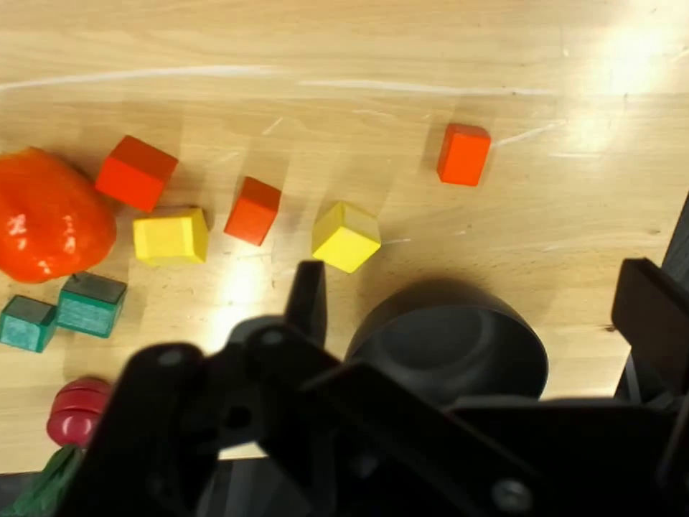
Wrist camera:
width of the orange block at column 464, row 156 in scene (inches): 1.3
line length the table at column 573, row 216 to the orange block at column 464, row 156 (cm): 11.8
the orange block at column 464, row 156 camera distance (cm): 36.2
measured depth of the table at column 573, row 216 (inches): 16.6
